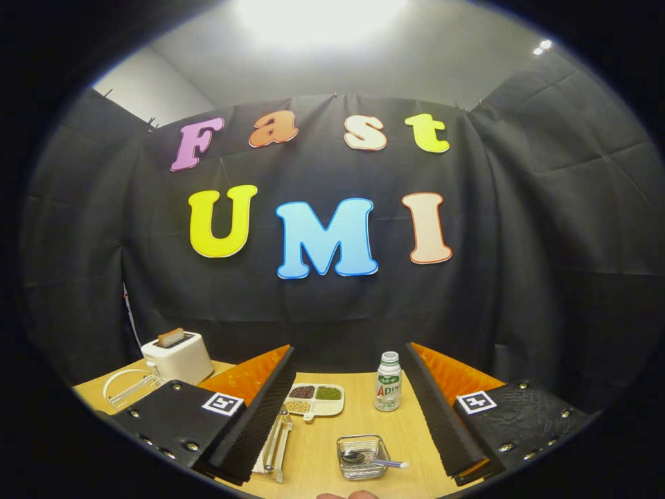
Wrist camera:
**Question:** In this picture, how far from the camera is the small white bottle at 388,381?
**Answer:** 14.9 in.

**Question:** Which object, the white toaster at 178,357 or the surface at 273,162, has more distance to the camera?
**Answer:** The surface at 273,162.

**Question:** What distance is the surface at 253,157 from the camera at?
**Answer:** 32.5 in.

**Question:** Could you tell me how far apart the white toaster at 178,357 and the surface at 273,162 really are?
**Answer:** 32.6 in.

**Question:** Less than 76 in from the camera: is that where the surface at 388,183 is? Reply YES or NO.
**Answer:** YES.

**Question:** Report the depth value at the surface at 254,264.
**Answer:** 30.9 in.

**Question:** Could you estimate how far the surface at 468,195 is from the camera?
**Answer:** 29.2 in.

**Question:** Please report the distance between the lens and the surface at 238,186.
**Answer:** 32.1 in.

